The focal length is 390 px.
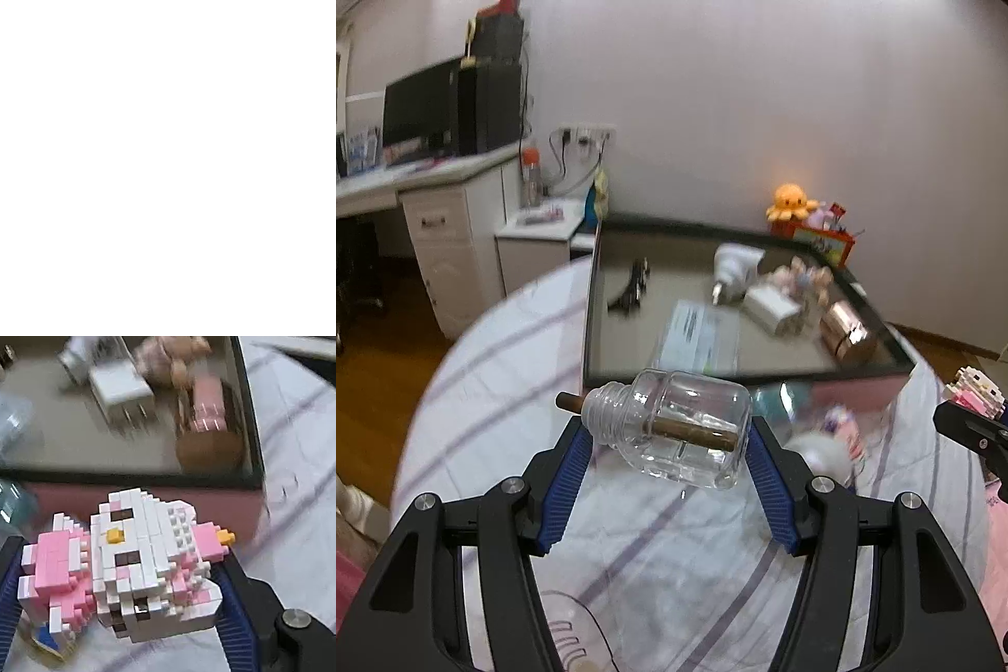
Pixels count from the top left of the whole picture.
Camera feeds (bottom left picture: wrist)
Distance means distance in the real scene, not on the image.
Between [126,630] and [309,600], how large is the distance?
0.483ft

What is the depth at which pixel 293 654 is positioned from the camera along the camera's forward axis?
0.074m

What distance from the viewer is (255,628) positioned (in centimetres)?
7.8

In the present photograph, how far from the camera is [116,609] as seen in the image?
0.090m

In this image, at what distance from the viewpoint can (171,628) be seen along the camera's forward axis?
9.5cm

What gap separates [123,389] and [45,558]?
0.220 metres

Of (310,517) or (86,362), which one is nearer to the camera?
(310,517)

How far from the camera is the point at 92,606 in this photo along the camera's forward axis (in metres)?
0.094

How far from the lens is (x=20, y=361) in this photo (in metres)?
0.365

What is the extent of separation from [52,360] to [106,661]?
297 millimetres

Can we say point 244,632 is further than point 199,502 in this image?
No

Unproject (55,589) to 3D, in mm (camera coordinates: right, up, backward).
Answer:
(-27, -22, -92)

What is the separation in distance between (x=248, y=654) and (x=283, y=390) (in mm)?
294

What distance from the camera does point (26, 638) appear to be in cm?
19.2

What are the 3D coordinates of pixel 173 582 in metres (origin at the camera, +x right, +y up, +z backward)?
(0.002, -0.019, -0.092)

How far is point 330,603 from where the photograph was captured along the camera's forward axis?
0.674ft

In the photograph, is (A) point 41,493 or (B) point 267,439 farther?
(B) point 267,439
